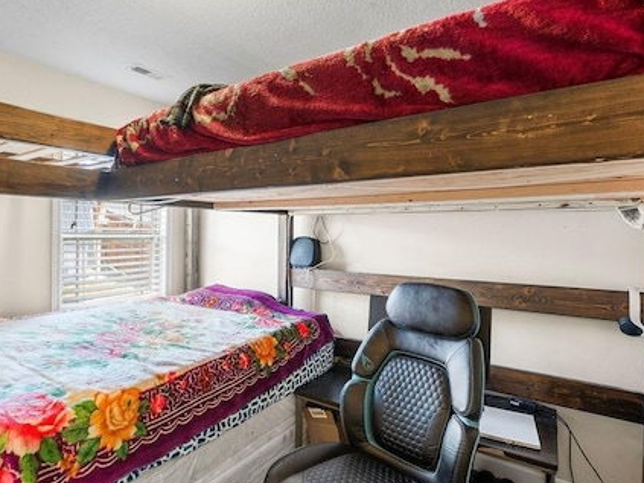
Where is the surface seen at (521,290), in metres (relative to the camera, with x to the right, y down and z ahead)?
(1.09, 0.27, 2.37)

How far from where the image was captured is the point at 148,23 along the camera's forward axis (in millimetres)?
2112

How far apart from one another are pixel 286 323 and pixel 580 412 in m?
1.68

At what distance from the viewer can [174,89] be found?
123 inches

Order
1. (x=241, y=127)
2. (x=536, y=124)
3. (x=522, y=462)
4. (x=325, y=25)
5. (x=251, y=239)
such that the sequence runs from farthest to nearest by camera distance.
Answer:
1. (x=251, y=239)
2. (x=325, y=25)
3. (x=522, y=462)
4. (x=241, y=127)
5. (x=536, y=124)

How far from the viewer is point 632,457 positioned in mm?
2237

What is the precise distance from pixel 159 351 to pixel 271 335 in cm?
67

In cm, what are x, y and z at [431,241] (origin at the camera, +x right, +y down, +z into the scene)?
(69, 0, 269)

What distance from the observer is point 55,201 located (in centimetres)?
276

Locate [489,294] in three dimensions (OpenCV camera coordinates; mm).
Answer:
(947, 309, 2445)

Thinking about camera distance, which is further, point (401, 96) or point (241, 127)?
point (241, 127)

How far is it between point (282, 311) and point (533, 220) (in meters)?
1.67

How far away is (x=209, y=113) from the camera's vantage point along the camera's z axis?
1238mm

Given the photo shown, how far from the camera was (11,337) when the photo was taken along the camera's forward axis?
2006 mm

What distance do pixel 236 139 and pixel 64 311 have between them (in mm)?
2446

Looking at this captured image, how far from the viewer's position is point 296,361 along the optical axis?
2494 mm

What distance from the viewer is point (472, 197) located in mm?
1902

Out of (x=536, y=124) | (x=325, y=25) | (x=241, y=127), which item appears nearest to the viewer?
(x=536, y=124)

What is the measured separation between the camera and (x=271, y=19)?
7.06 feet

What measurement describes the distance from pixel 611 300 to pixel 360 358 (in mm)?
1345

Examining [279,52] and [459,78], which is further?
[279,52]

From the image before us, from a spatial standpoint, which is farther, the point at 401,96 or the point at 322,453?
the point at 322,453

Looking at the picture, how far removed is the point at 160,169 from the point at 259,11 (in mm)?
1145
